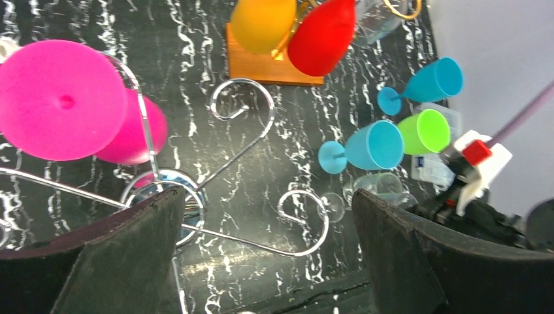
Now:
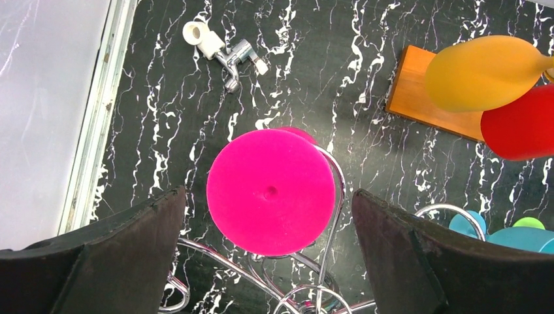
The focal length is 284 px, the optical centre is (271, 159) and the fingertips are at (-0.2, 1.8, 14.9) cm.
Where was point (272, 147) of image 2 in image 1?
[61, 57]
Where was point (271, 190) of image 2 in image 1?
[68, 99]
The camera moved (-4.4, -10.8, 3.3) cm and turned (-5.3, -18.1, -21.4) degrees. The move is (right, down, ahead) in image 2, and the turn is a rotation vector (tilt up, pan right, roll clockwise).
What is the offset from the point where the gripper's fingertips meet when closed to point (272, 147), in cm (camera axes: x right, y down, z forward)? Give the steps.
Same point in image 1: (61, 57)
Lens distortion: small
Without the rotation = (61, 57) rotated by (5.3, 18.1, 21.4) degrees = (217, -5)
Parallax in y = -5 - 147 = -152 px
Pixels from centre = -5 - 159 = -164 px
Depth = (focal length × move down - pixels from centre × move ahead) / parallax = (284 × (-10.8) - (-164) × 3.3) / (-152) = (-3067.2 - (-541.2)) / (-152) = -2526 / (-152) = 16.6 cm
Right of the camera = (x - centre x) × depth / focal length = (272 - 271) × 16.6 / 284 = 0.1 cm
Down from the camera = (y - centre y) × depth / focal length = (147 - 159) × 16.6 / 284 = -0.7 cm
From the fingertips = (right, down, depth) - fingertips = (0.1, -0.7, 16.6) - (-0.2, 1.8, 14.9) = (0.3, -2.5, 1.7) cm
Would the fingertips close on that exact spot? no
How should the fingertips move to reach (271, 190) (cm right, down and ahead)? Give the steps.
Same point in image 1: (68, 99)
Lens distortion: small
Without the rotation = (68, 99) rotated by (5.3, 18.1, 21.4) degrees = (211, 34)
Parallax in y = 34 - 190 = -156 px
Pixels from centre = 34 - 159 = -125 px
Depth = (focal length × move down - pixels from centre × move ahead) / parallax = (284 × (-10.8) - (-125) × 3.3) / (-156) = (-3067.2 - (-412.5)) / (-156) = -2654.7 / (-156) = 17.0 cm
Right of the camera = (x - centre x) × depth / focal length = (271 - 271) × 17.0 / 284 = 0.0 cm
Down from the camera = (y - centre y) × depth / focal length = (190 - 159) × 17.0 / 284 = 1.9 cm
From the fingertips = (right, down, depth) - fingertips = (0.0, 1.9, 17.0) - (-0.2, 1.8, 14.9) = (0.2, 0.1, 2.1) cm
Would the fingertips close on that exact spot? maybe
